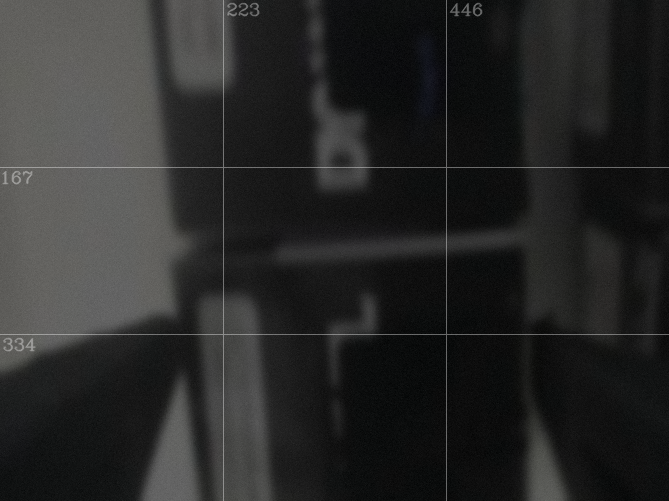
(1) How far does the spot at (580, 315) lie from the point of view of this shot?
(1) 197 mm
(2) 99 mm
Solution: 1
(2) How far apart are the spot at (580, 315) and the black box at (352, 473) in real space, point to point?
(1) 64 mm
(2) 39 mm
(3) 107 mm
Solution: 1
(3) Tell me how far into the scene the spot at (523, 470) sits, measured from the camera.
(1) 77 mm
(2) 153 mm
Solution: 2
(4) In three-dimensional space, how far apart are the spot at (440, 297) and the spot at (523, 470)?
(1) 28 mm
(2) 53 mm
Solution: 1
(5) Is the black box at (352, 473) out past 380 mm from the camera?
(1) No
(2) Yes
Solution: 1
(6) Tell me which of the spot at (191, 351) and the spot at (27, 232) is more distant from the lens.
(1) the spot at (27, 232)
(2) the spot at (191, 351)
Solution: 1
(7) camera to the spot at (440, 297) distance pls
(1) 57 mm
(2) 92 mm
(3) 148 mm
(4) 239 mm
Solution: 3
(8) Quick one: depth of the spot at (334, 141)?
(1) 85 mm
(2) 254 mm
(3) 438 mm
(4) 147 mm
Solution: 4
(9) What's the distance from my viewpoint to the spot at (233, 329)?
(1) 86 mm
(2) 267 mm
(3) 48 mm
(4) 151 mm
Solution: 4
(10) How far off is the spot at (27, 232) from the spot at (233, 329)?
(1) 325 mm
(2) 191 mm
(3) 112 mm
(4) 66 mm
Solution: 4
